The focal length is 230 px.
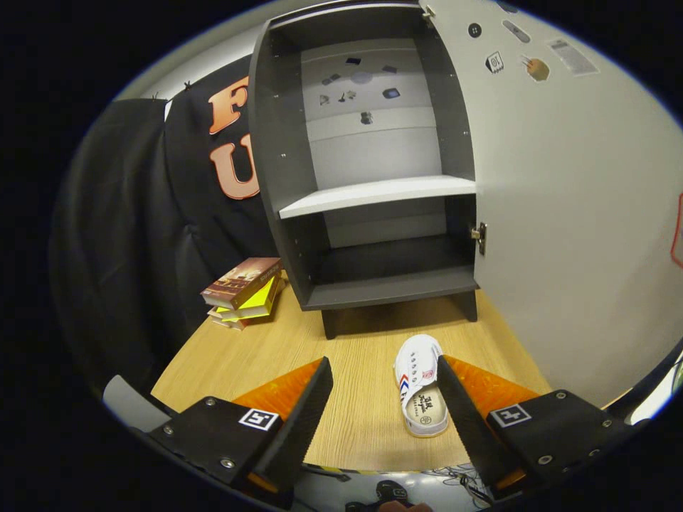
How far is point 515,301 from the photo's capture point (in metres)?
0.24

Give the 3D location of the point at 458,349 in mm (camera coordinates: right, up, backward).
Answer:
(215, -206, -369)

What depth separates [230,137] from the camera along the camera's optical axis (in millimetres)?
730

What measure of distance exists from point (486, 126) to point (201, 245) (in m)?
1.09

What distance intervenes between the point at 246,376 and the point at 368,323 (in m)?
0.31

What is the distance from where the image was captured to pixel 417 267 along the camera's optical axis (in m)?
0.47

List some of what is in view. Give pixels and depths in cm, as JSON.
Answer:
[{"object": "dark bottom shelf", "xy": [394, 274], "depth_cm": 46.2}, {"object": "table", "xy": [265, 363], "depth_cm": 43.8}, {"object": "white shoe", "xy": [419, 383], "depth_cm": 25.9}, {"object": "dark grey shoe cabinet", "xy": [287, 178], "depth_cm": 41.9}]

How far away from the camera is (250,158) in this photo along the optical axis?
757mm

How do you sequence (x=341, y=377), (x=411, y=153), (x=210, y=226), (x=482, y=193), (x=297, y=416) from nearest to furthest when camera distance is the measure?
(x=297, y=416) < (x=482, y=193) < (x=341, y=377) < (x=411, y=153) < (x=210, y=226)

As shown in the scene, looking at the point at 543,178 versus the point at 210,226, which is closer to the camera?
the point at 543,178

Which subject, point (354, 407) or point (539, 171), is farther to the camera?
point (354, 407)

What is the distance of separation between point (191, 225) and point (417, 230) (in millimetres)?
935

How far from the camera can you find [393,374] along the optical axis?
0.36 meters

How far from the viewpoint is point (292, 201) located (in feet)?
1.42

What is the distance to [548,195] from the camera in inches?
5.87

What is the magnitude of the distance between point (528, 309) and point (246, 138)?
982mm

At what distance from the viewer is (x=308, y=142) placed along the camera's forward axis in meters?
0.56

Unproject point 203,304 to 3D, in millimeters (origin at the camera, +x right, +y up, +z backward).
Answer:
(-644, -234, -909)
